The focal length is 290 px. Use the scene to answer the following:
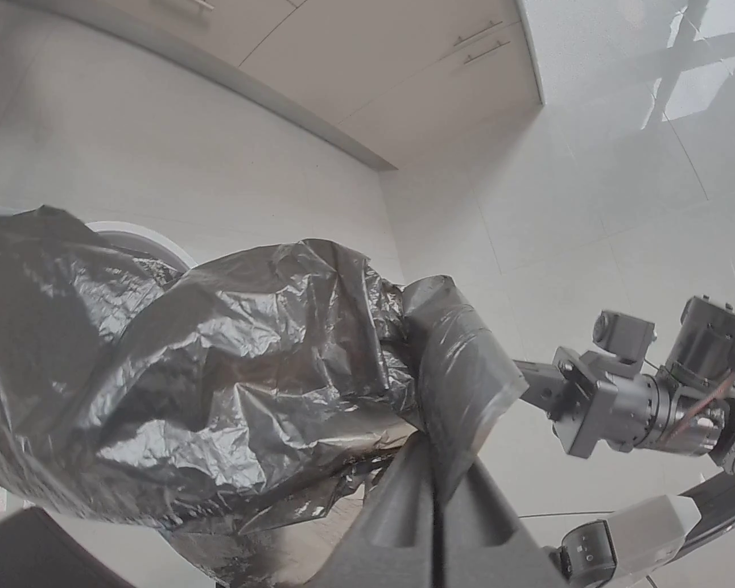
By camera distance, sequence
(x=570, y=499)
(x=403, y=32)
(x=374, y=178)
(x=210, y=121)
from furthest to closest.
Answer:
(x=374, y=178), (x=570, y=499), (x=210, y=121), (x=403, y=32)

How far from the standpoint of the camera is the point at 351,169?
1.156m

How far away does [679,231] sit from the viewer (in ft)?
1.932

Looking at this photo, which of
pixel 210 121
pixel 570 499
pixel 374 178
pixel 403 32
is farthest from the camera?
pixel 374 178

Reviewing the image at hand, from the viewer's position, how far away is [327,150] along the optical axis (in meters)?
1.062

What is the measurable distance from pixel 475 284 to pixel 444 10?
2.862 feet

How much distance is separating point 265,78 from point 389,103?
0.389m

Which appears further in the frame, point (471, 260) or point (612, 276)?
point (471, 260)

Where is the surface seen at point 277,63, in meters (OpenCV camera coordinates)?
(-0.259, -0.581, 0.641)

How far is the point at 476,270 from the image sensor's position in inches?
40.70

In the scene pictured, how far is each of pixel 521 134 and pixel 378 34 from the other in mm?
648

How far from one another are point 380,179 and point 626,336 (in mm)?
1284

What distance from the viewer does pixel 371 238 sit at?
1.133m

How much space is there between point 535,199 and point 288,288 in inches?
41.12

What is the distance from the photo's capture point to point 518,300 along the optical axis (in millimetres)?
935

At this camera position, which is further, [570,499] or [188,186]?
[570,499]

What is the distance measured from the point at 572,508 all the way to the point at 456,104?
1.521m

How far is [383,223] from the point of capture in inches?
48.65

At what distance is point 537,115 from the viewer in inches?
34.26

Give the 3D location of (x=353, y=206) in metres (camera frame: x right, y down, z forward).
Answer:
(-0.058, -0.329, 1.096)

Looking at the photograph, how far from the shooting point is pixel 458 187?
1078 mm

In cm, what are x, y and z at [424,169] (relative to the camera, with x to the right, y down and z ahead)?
(22.8, -52.6, 117.0)
